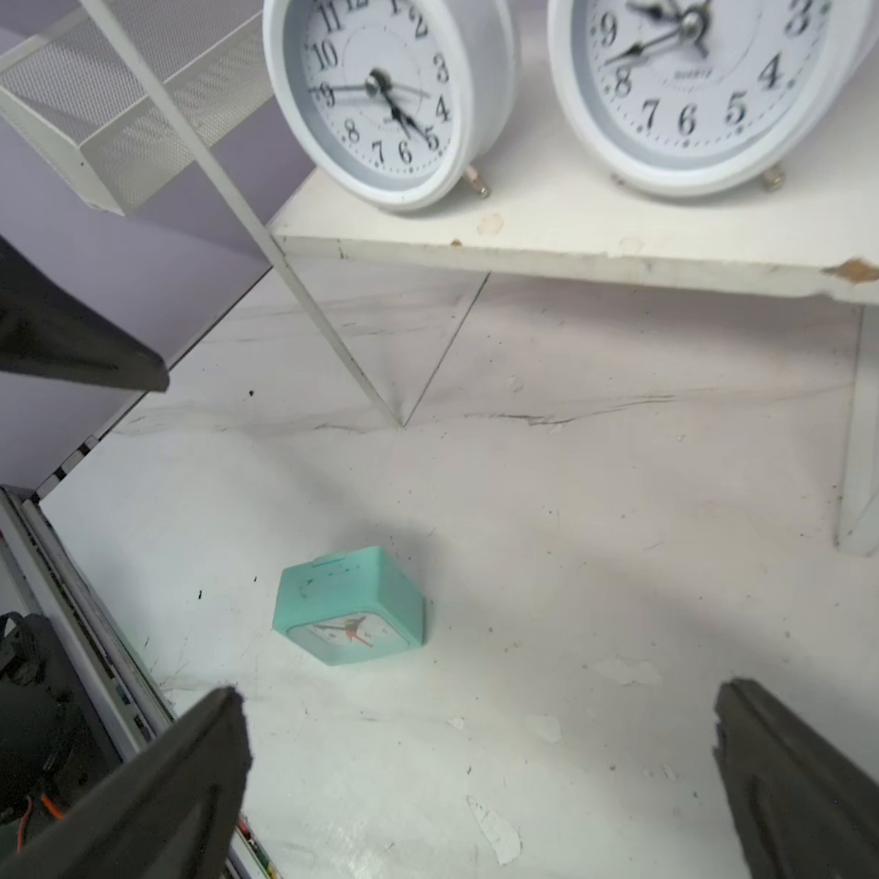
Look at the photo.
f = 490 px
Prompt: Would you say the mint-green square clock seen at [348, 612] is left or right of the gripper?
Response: My answer: left.

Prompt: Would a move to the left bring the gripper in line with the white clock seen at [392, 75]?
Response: yes

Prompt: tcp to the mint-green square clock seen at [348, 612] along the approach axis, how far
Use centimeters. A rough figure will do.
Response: Around 12 cm forward.

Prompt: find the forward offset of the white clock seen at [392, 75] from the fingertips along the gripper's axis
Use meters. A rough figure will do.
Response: 0.15 m ahead.

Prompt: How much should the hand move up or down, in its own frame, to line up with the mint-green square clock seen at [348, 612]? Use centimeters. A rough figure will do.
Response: Go 9 cm down.

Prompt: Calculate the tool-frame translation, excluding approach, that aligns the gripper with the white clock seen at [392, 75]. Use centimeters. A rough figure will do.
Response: Shift 3 cm left and 12 cm up.

